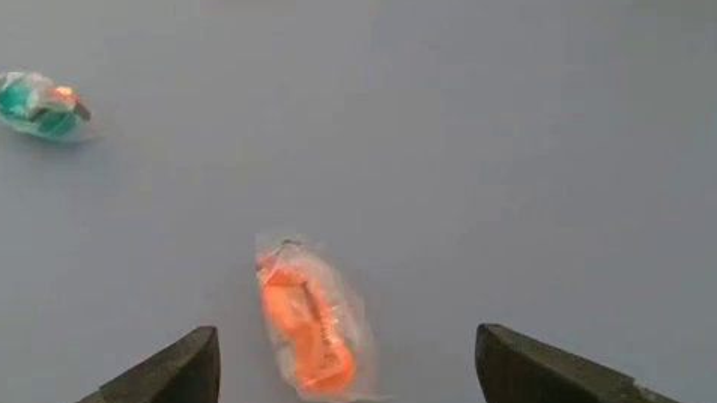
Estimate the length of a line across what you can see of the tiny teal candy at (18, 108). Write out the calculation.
Actual span ≈ 2.6 cm
Edge pixels: (13, 128), (28, 73)
Span in pixels = √((28 - 13)² + (128 - 73)²) = 57 px
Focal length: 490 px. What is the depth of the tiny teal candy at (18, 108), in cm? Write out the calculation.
Depth = focal length · actual span / span in pixels = 490 · 2.6 / 57 = 22.4 cm
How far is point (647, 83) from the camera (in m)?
0.252
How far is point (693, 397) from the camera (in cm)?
16.4
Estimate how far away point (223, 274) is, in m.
0.189
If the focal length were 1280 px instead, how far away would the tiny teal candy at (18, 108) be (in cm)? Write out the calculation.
Depth = focal length · actual span / span in pixels = 1280 · 2.6 / 57 = 58.4 cm
